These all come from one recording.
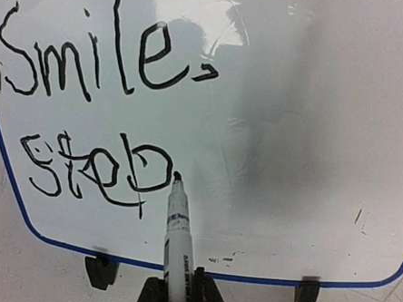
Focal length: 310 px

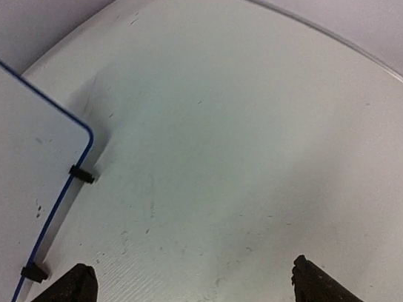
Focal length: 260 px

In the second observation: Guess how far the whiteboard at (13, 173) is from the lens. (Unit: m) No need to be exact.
0.25 m
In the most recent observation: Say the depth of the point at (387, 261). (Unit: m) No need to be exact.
0.22 m
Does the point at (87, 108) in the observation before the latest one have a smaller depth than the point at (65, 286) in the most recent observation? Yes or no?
no
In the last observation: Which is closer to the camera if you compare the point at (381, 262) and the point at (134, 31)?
the point at (381, 262)
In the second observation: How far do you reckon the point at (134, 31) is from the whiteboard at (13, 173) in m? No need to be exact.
0.36 m
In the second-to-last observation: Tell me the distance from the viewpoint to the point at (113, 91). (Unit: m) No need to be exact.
0.16 m
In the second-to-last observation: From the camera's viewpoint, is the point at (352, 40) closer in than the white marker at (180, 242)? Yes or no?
no
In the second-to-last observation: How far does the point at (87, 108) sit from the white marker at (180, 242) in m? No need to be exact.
0.10 m
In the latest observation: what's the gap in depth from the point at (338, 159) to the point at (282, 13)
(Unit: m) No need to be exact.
0.14 m
